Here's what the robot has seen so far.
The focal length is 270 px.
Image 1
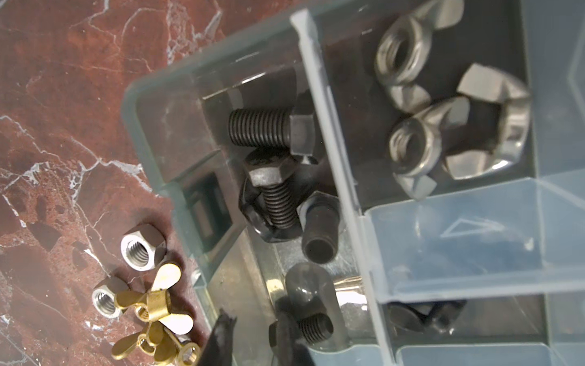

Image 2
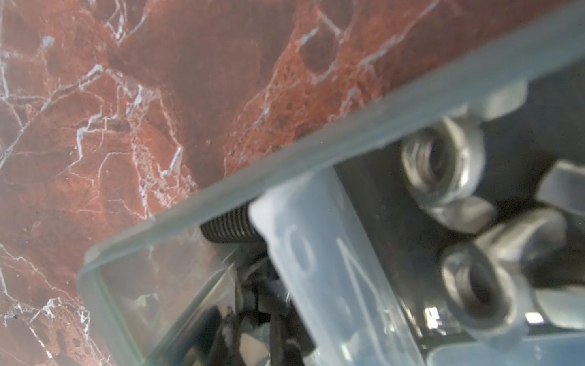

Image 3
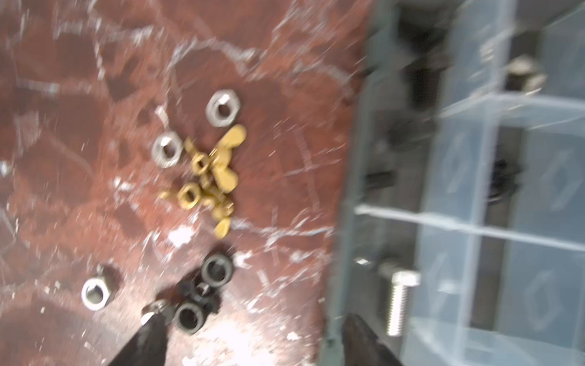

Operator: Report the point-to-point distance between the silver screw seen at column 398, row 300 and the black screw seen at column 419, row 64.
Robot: 6.3 inches.
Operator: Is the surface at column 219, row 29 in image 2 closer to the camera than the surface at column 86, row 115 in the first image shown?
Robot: Yep.
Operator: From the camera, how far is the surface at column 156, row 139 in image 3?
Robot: 8.2 inches.
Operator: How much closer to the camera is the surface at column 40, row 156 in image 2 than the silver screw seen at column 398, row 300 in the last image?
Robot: 3.3 inches.
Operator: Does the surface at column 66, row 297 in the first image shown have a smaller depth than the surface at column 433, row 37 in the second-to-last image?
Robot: Nope.
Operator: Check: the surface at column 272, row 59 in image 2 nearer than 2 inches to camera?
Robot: Nope.
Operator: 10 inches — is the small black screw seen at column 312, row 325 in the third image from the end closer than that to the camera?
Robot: Yep.
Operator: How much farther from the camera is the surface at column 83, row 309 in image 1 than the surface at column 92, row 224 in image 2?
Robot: 2.6 inches.
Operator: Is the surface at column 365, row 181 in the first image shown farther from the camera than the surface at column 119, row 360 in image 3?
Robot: Yep.
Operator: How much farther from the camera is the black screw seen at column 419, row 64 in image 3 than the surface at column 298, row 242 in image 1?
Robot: 2.7 inches.
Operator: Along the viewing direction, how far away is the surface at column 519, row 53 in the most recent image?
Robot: 9.0 inches.
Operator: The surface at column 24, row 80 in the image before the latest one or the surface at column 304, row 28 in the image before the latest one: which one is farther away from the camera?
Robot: The surface at column 24, row 80 in the image before the latest one.
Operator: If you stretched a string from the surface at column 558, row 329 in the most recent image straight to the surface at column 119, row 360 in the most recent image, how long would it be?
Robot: 9.3 inches.
